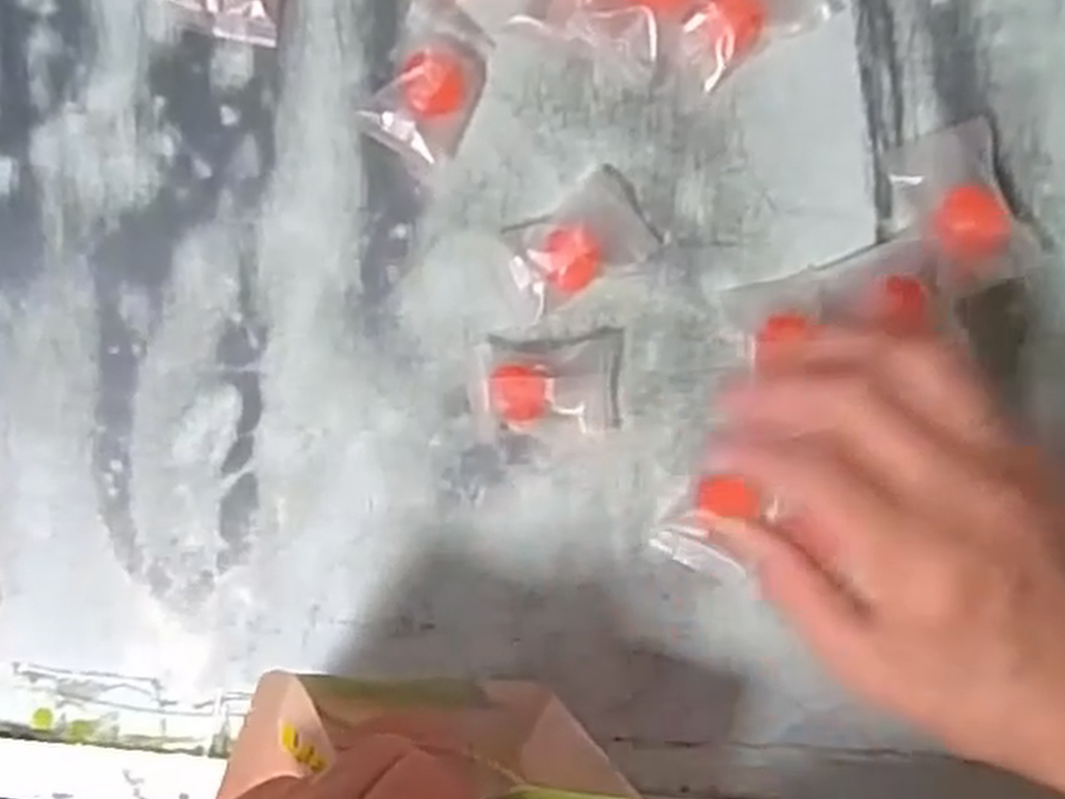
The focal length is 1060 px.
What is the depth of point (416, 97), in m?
0.355
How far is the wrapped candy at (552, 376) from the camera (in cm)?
36.7
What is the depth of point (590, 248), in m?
0.357
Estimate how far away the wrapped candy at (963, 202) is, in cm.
34.5
